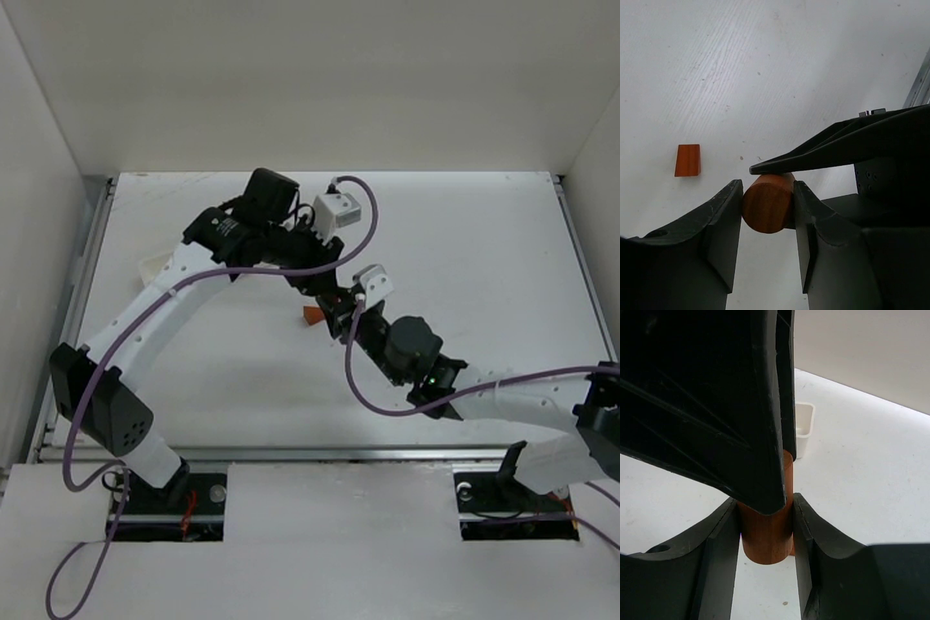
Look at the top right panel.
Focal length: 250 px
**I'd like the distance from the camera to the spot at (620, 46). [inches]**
13.5 inches

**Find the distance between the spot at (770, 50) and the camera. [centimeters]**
38.2 centimeters

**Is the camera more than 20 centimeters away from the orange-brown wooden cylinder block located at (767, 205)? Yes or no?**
no

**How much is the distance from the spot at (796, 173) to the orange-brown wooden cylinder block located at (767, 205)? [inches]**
10.3 inches

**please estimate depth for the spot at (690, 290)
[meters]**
0.066 meters

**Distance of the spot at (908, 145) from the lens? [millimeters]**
112 millimeters

